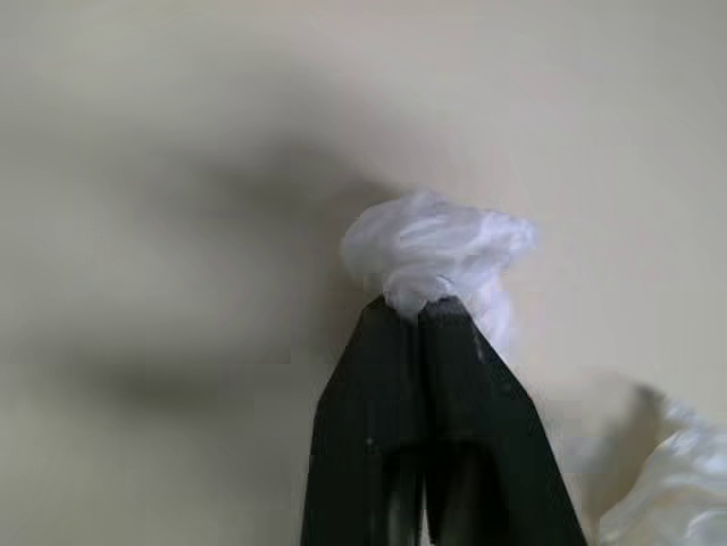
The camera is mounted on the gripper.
quick check: the white wad seen at [437, 243] or the surface at [599, 380] closer to cam?
(1) the white wad seen at [437, 243]
(2) the surface at [599, 380]
Answer: 1
how about the surface at [434, 350], is it farther than 10cm from the camera
(1) No
(2) Yes
Answer: 1
what's the real distance the white wad seen at [437, 243] to the surface at [599, 380]
(1) 4.5cm
(2) 1.5cm
(3) 7.8cm
(4) 2.6cm
Answer: 3
